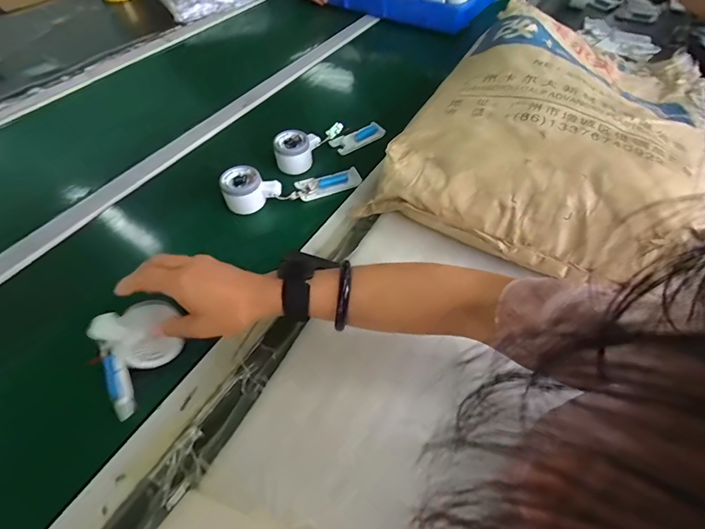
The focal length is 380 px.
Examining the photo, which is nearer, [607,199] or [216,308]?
[216,308]

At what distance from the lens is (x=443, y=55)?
987mm

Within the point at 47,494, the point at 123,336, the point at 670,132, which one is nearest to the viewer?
the point at 123,336

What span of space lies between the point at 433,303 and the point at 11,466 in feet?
2.163

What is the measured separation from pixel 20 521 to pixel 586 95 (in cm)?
99.8

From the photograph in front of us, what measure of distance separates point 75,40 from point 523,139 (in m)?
1.235

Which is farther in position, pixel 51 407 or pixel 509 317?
pixel 51 407

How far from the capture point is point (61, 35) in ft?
3.456

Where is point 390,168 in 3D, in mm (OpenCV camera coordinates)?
(55, -135, 526)

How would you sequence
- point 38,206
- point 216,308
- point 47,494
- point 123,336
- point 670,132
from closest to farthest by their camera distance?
point 216,308
point 123,336
point 670,132
point 47,494
point 38,206

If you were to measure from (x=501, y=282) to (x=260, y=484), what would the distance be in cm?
29.8

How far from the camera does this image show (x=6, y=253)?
0.666 metres

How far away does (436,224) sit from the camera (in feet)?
1.705

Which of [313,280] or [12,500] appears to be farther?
[12,500]

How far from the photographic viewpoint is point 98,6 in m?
1.055

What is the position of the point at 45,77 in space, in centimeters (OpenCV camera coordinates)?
(-63.5, -39.1, 82.0)

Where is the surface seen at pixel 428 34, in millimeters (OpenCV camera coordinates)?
(200, -602, 956)

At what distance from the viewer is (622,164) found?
1.466 feet

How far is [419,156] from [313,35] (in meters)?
0.814

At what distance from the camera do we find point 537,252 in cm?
47.4

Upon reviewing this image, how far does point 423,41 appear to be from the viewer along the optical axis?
3.228ft

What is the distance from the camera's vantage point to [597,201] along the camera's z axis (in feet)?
1.444

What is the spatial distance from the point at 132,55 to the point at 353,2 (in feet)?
1.846
